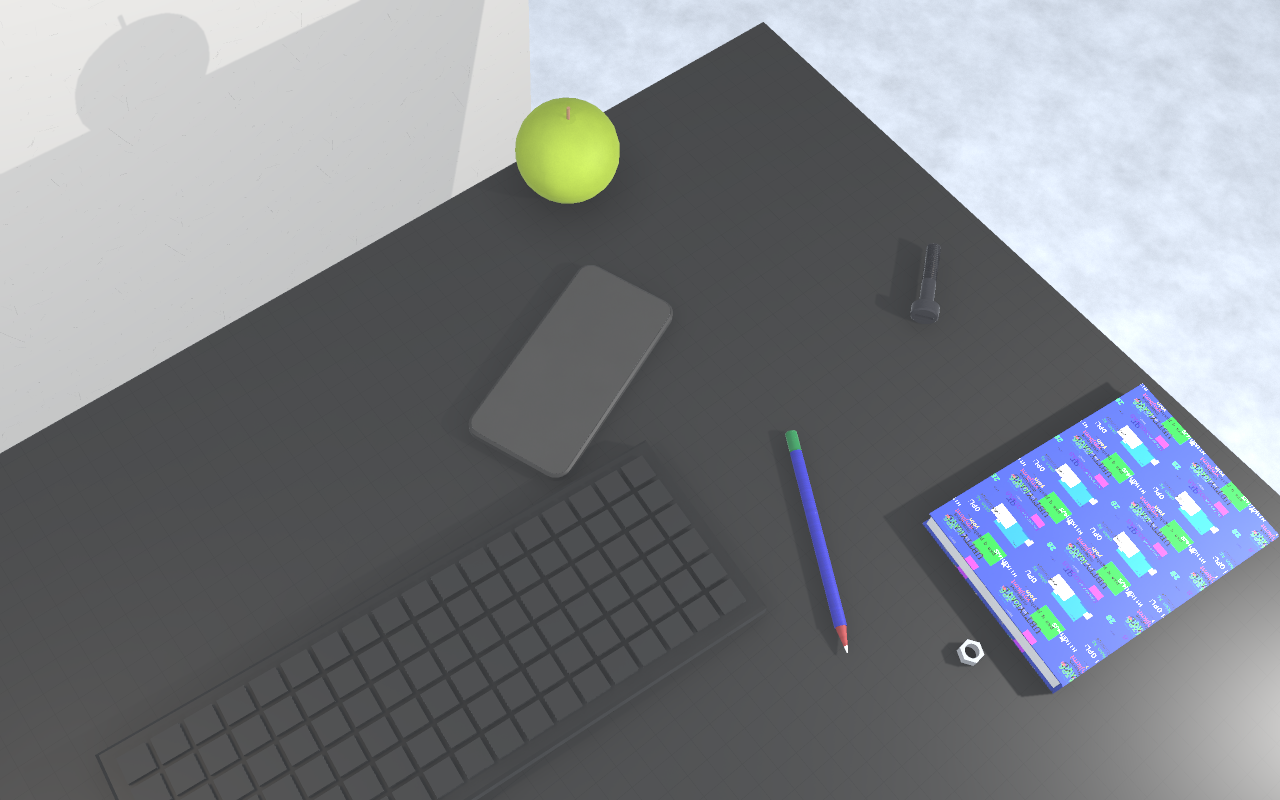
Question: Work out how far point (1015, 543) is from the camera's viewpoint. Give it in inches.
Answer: About 28.7 inches.

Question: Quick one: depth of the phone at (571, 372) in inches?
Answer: About 30.5 inches.

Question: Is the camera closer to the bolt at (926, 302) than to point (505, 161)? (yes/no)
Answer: Yes.

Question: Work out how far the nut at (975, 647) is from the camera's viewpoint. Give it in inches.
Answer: About 27.9 inches.

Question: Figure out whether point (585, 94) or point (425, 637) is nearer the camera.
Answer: Point (425, 637).

